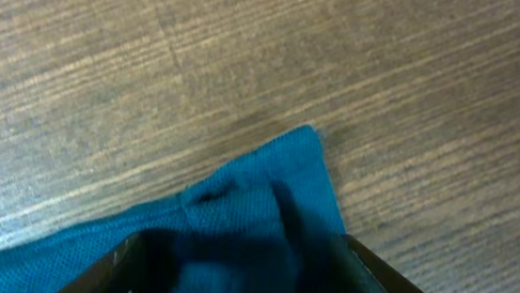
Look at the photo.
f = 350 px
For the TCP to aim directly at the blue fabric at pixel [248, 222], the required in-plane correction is 0.001 metres right and 0.001 metres up.
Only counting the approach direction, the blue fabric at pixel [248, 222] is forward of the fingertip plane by 0.010 metres.
